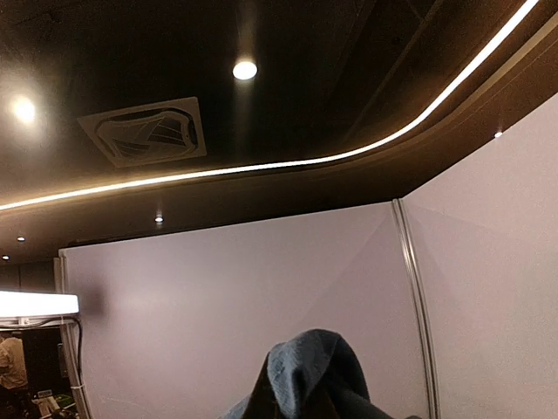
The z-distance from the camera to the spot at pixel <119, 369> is 622 mm.
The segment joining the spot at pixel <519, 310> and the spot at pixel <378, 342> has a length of 405 mm.
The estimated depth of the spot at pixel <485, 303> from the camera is 556 mm.
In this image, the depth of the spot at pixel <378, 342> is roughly 749 mm.
